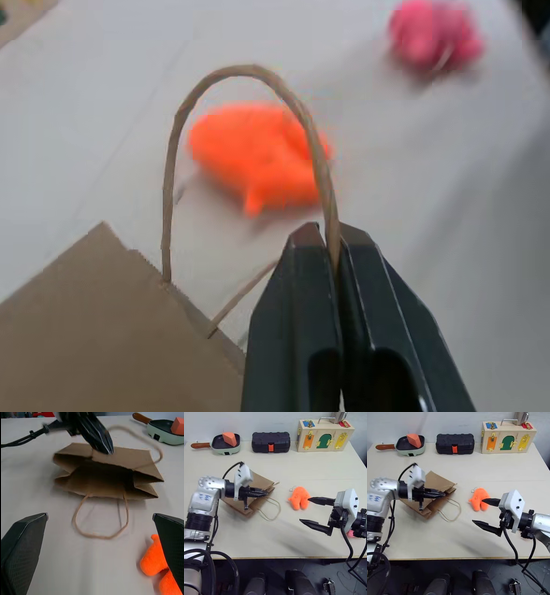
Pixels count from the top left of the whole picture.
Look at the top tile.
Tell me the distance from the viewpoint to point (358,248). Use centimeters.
7.4
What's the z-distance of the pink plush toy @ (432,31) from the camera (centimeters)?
36.2
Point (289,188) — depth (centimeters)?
25.5
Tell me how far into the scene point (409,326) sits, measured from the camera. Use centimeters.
6.1
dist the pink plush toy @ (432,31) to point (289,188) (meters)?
0.243
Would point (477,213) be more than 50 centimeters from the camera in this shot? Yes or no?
no
